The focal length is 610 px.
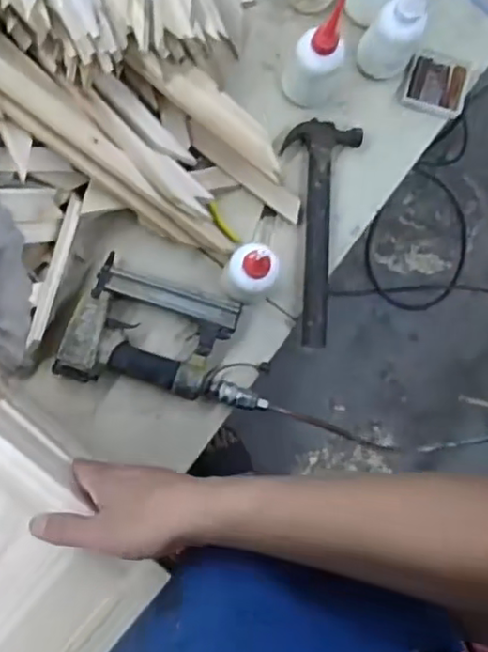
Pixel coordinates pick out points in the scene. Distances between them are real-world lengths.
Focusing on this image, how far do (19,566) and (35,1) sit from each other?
0.53 m

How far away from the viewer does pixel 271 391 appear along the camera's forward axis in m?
1.34

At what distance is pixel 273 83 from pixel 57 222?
1.048 feet

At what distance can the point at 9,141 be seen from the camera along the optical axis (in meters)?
0.61

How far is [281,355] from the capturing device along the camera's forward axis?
1.36 meters

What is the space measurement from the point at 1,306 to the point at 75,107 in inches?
9.55

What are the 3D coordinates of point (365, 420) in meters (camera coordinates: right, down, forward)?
(0.258, 0.203, 1.401)

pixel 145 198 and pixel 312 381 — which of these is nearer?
pixel 145 198

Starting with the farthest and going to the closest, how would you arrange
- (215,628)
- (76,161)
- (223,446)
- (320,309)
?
(223,446)
(320,309)
(76,161)
(215,628)

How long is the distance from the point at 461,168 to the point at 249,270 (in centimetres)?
106.6

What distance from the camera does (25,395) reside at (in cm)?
70.1

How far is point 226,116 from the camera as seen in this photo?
0.68 m

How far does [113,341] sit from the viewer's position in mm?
688

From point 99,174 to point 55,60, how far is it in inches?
5.21

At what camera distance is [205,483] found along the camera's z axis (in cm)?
43.7

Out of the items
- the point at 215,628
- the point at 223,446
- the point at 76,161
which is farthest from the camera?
the point at 223,446

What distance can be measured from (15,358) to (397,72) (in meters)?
0.58

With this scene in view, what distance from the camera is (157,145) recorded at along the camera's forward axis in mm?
692

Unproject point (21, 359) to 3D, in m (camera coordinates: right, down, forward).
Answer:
(-0.266, 0.040, 0.696)

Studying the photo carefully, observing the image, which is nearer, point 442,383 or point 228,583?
point 228,583

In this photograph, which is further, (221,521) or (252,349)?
(252,349)

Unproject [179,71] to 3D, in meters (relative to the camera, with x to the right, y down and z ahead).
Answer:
(-0.074, -0.290, 0.668)

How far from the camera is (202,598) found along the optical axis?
42.2 centimetres
